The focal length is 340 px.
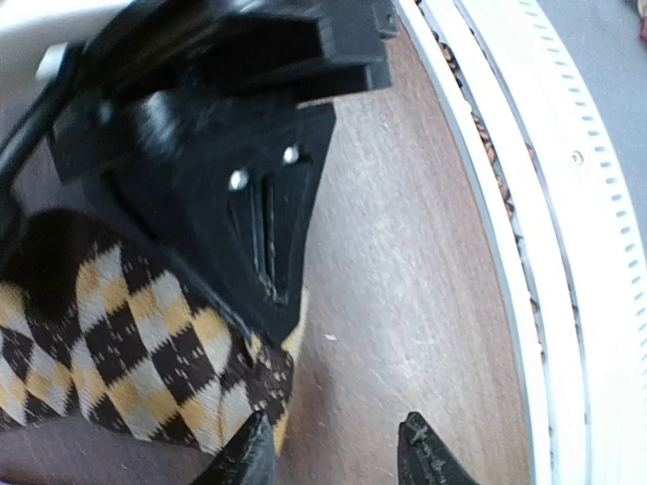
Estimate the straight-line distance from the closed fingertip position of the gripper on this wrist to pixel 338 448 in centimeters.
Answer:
4.8

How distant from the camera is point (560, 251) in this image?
156 millimetres

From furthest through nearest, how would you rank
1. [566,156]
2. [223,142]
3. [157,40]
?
[566,156]
[223,142]
[157,40]

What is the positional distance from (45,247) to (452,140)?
0.200 metres

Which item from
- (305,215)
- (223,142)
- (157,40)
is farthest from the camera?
(305,215)

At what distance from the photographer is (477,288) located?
5.81 inches

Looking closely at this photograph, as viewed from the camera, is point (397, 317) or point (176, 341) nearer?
point (176, 341)

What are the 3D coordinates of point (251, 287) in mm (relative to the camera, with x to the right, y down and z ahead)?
(-22, 10, 92)

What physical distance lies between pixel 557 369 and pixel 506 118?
0.459 ft

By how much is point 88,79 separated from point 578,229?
221 mm

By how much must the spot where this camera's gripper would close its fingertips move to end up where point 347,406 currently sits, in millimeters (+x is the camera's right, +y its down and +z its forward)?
(5, 11, 40)

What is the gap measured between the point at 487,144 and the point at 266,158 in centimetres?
12.9

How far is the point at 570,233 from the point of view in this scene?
0.158 metres

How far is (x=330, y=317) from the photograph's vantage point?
0.137 meters

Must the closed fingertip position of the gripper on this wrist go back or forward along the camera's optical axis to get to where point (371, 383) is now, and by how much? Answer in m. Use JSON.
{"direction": "forward", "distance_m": 0.042}

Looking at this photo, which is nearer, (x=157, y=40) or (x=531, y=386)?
(x=157, y=40)

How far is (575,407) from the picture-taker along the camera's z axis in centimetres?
14.7

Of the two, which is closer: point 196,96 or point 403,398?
point 196,96

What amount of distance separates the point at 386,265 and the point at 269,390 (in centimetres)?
7.0

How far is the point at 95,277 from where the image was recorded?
0.387 ft

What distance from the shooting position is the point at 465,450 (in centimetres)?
13.7

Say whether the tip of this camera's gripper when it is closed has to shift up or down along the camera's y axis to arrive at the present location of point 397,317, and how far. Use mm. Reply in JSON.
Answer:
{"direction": "up", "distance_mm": 25}

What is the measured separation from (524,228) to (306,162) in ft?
0.395

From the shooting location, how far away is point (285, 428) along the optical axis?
12.7 cm

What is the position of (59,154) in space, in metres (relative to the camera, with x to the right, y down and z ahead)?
(-0.077, -0.028, 0.072)

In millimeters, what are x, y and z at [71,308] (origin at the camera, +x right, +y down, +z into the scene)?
(-110, 24, 114)

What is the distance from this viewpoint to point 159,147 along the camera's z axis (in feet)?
0.174
